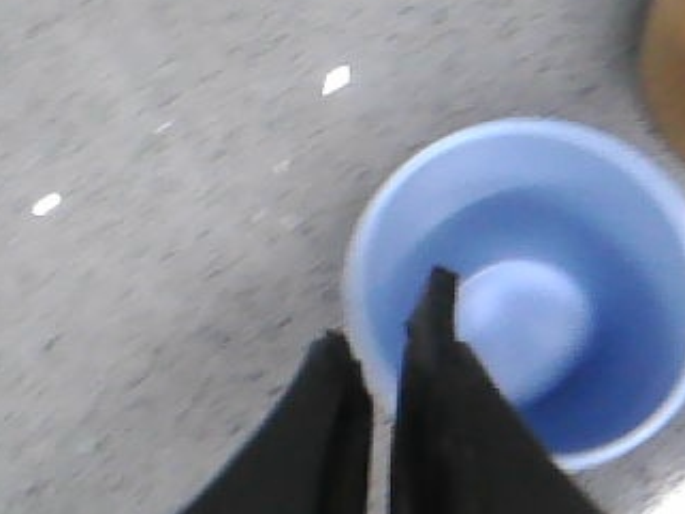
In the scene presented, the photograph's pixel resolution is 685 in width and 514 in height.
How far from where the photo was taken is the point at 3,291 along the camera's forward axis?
354 mm

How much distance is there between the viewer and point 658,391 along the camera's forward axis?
0.733ft

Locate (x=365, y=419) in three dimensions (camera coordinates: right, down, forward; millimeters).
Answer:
(3, 17, 113)

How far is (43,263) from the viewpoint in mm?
354

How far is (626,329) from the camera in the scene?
27.9 centimetres

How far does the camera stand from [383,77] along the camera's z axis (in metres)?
0.348

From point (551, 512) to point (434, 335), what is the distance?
0.038m

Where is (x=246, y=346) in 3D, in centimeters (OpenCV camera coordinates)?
(-3.0, 2.8, 33.8)

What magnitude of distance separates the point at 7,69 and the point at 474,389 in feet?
1.010

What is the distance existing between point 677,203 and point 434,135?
0.436ft

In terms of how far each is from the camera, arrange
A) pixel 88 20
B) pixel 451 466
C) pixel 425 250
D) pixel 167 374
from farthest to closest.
pixel 88 20
pixel 167 374
pixel 425 250
pixel 451 466

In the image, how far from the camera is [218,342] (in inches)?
13.38

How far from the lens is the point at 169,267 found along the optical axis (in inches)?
13.67

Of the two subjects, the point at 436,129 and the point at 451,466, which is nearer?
the point at 451,466

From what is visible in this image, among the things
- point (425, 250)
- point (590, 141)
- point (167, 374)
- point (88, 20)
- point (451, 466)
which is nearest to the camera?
point (451, 466)

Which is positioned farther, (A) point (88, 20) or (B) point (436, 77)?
(A) point (88, 20)

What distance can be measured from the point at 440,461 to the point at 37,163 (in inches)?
11.68

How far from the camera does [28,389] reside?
0.346 m

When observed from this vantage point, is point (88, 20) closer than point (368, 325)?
No

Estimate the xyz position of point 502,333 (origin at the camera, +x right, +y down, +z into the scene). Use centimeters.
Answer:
(5.0, 2.4, 32.4)

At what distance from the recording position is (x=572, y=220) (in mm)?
275

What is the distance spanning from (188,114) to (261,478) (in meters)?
0.284

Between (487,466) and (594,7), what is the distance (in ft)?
0.933
